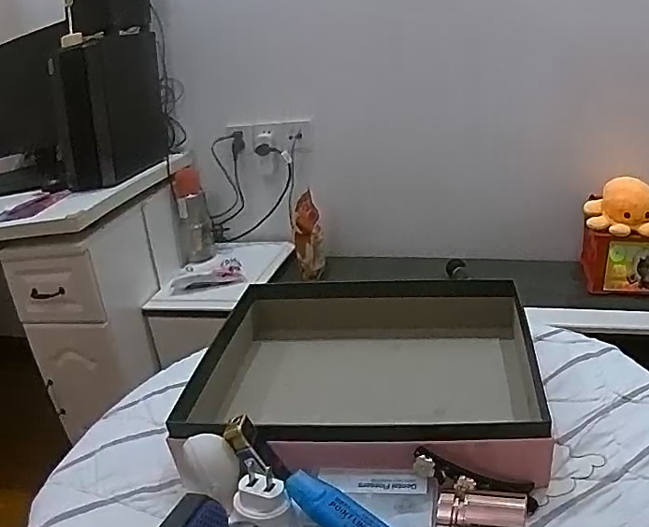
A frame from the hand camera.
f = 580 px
1. Out of the pink-sided box at <385, 367> and the rose-gold cylinder at <483, 521>, which one is the farther away?
pink-sided box
2. I'd like the distance from the camera to the blue marker at <354, 526>. Answer in m. Digits only.
0.32
3. Depth to the point at <642, 247>, please. Answer in m. Digits only.
1.20
4. Say the depth of the point at <177, 23>. Answer in m. Digits only.
1.52
5. Which of the point at <295, 7> or the point at <526, 333> is the shorter distance from the camera?
point at <526, 333>
6. How far into the scene is the point at <501, 190>, counting from the camera, in m? Digits only.
1.47
7. Range to the point at <163, 97>, in m? Digits only.
1.61
8. Checking: how far is the point at <412, 253> from my camera right now, in m? Digits only.
1.59
